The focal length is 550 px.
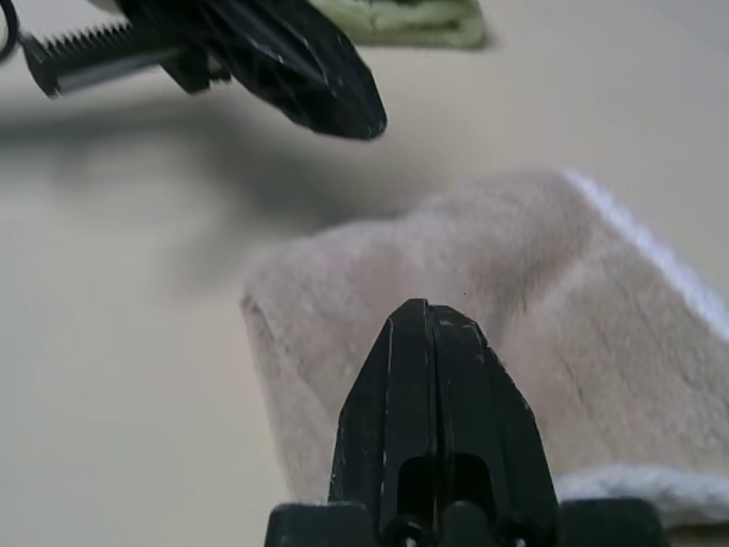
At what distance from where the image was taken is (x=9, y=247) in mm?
226

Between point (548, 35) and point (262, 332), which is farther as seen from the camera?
point (548, 35)

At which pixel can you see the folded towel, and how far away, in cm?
(597,343), 14.8 cm

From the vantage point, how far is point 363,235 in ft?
0.63

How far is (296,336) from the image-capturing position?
16.0cm

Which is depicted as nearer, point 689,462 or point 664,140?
point 689,462

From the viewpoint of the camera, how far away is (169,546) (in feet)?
0.49

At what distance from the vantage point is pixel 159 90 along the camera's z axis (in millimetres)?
327

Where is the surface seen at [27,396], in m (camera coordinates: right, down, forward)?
(-0.111, 0.041, 0.179)

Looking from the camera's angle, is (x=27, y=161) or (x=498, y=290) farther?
(x=27, y=161)

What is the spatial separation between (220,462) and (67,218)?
0.462ft

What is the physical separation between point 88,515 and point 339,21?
32.9 cm

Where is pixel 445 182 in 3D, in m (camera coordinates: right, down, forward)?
(0.041, -0.046, 0.275)

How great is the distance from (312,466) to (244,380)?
5.3 cm

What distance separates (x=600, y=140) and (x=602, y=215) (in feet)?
0.54

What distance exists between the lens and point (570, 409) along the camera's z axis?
0.456ft

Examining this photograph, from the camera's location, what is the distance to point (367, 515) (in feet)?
0.21

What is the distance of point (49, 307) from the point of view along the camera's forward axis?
0.21m
